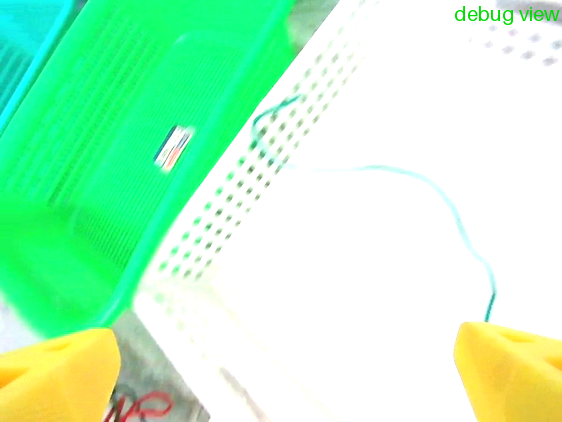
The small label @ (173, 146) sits 39.3 centimeters from the camera.
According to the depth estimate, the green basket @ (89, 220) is 41.2 centimeters from the camera.
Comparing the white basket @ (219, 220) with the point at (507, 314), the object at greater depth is the white basket @ (219, 220).
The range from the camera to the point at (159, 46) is 44.3 centimeters.
